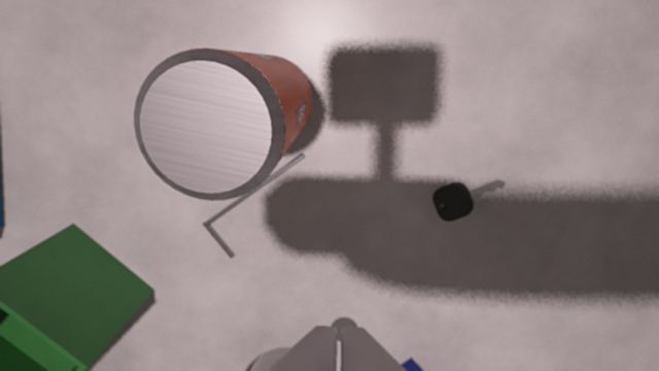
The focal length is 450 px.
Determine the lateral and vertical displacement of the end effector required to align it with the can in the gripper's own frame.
left: 0.04m, up: 0.06m
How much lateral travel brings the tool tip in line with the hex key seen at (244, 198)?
left: 0.06m
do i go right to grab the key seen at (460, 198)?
yes
